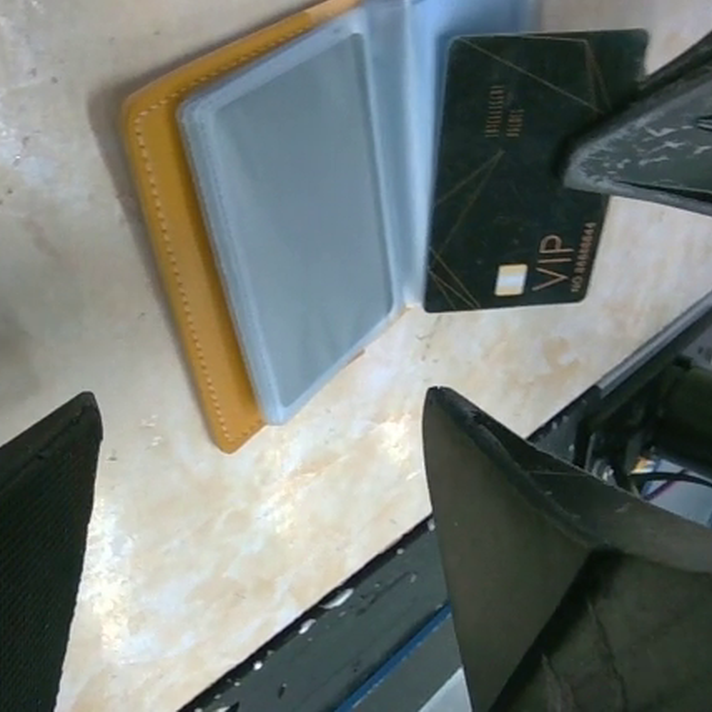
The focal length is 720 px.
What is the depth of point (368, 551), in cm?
28.4
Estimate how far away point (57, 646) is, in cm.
11.5
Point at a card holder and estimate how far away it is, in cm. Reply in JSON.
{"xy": [310, 128], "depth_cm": 17.4}
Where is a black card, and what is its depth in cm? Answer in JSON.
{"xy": [541, 84], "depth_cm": 19.6}
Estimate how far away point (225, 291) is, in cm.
17.6
